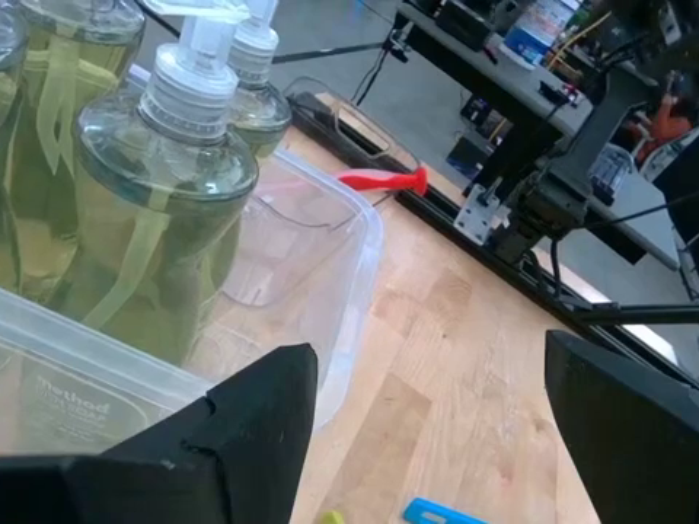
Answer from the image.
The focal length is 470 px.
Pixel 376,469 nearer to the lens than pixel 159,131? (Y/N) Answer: N
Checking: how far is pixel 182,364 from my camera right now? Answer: around 25cm
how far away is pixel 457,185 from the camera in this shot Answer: around 78cm
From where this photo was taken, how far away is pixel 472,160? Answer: around 327cm
